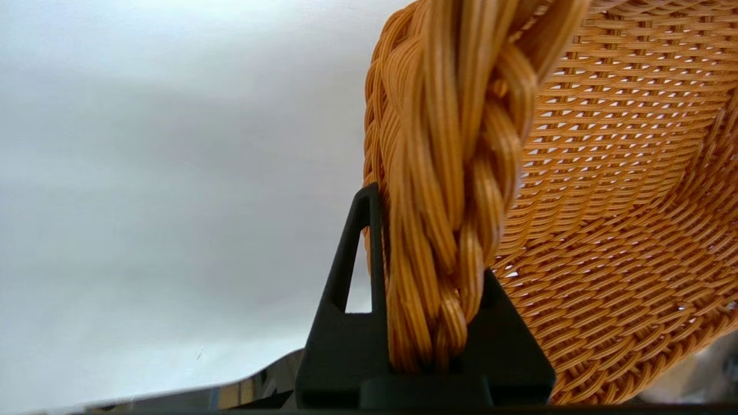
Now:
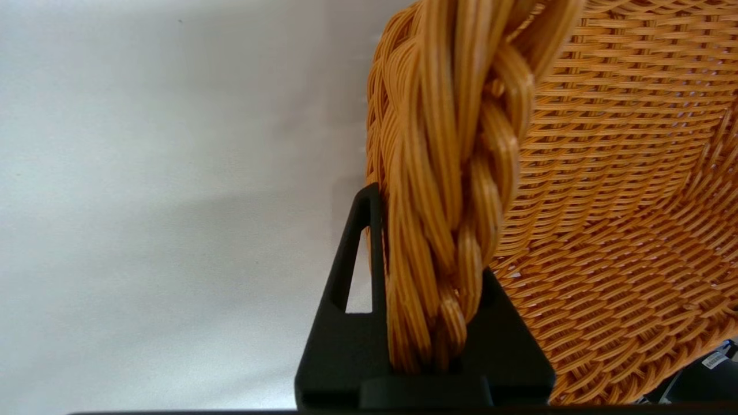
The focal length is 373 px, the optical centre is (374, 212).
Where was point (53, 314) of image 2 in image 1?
[200, 147]
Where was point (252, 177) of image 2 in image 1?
[333, 99]
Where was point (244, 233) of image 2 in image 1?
[318, 134]
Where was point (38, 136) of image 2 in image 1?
[244, 36]
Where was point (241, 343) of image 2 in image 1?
[289, 218]
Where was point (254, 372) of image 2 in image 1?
[289, 248]
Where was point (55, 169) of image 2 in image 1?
[243, 56]
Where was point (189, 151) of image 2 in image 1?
[308, 71]
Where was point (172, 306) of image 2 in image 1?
[262, 170]
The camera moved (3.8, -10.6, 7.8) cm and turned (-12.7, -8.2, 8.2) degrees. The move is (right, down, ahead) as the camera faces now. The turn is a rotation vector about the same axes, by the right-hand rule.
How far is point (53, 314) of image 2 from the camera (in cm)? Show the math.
Match in image 1: (200, 147)
Lens distortion: small
Corrected for the turn = (200, 147) rotated by (12.7, 8.2, -8.2) degrees = (240, 86)
Parallax in y = 86 - 314 = -228 px
Pixels from centre = 86 - 212 = -126 px
Depth = (focal length * move down - pixels from centre * move ahead) / parallax = (373 * (-10.6) - (-126) * 7.8) / (-228) = (-3953.8 - (-982.8)) / (-228) = -2971 / (-228) = 13.0 cm
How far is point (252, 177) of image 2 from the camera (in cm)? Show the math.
Match in image 1: (333, 99)
Lens distortion: small
Corrected for the turn = (333, 99) rotated by (12.7, 8.2, -8.2) degrees = (362, 6)
Parallax in y = 6 - 177 = -171 px
Pixels from centre = 6 - 212 = -206 px
Depth = (focal length * move down - pixels from centre * move ahead) / parallax = (373 * (-10.6) - (-206) * 7.8) / (-171) = (-3953.8 - (-1606.8)) / (-171) = -2347 / (-171) = 13.7 cm
